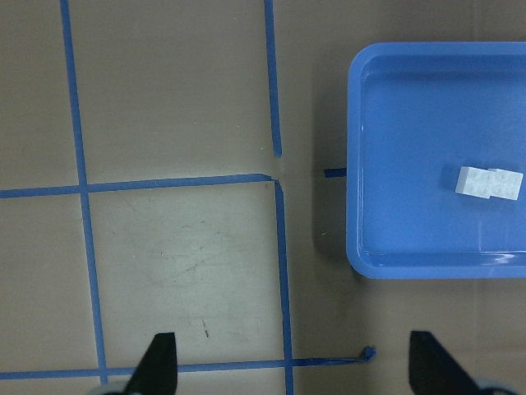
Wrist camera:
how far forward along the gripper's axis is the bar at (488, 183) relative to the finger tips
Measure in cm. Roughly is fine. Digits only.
28

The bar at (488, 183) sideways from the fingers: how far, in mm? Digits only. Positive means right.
246

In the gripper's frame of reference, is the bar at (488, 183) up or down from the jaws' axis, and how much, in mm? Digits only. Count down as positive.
-46

